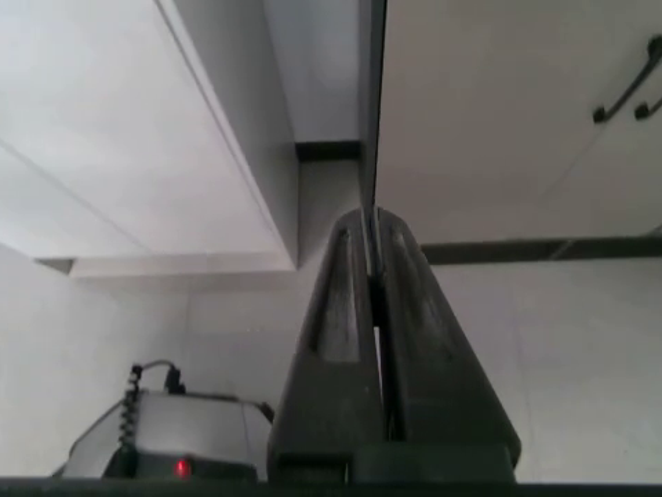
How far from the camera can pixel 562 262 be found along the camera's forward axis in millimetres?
1106

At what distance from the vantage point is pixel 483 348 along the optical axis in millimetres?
1076

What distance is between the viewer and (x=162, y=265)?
1120 millimetres

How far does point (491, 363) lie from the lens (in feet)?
3.505

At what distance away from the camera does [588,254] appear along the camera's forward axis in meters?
1.060

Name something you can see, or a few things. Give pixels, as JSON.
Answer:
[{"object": "pale floor", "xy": [36, 361]}]

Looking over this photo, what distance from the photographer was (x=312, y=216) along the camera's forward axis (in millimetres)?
1210

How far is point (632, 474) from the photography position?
3.303 feet
